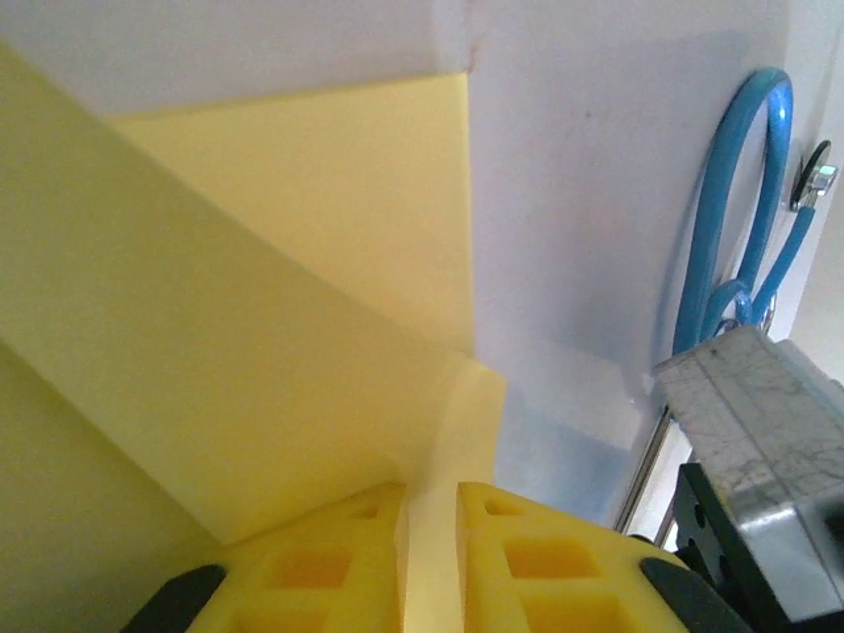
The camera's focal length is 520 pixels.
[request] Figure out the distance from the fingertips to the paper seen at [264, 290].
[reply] roughly 52 mm
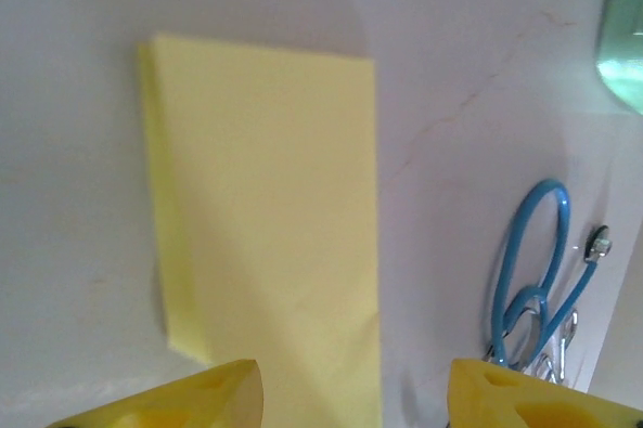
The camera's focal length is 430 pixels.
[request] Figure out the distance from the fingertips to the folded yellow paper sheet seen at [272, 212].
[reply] roughly 86 mm
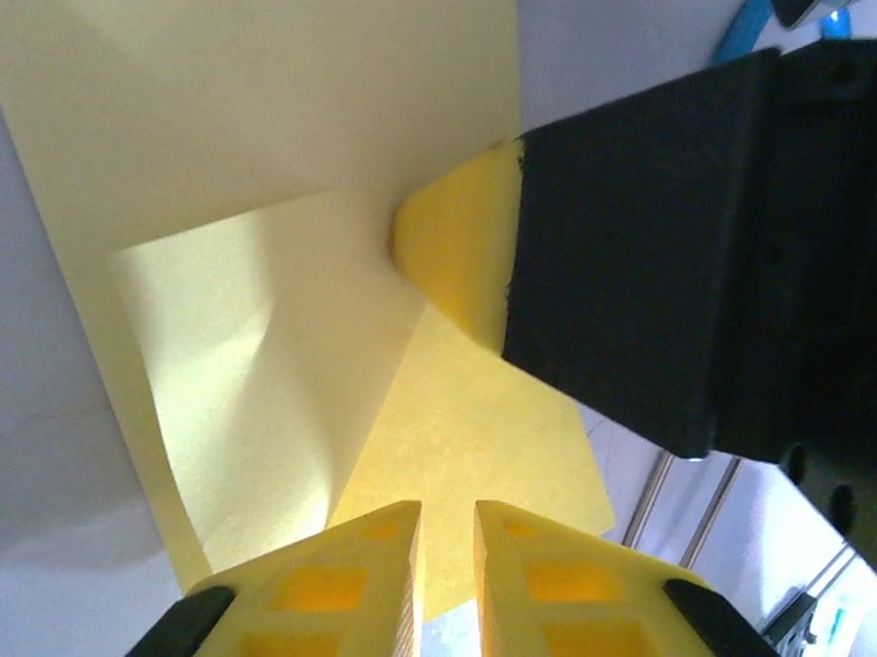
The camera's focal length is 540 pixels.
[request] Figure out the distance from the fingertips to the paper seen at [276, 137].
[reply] roughly 76 mm
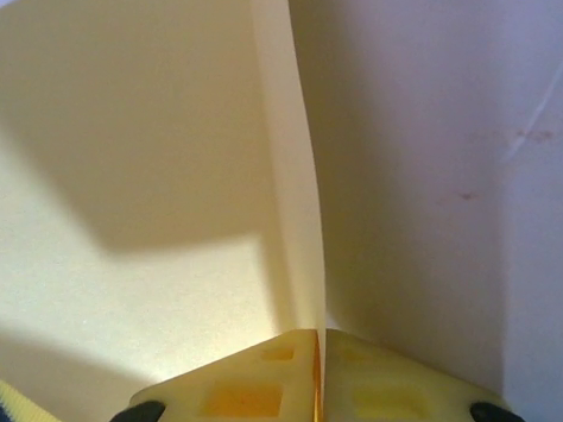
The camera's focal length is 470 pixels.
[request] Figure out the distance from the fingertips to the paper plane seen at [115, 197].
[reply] roughly 59 mm
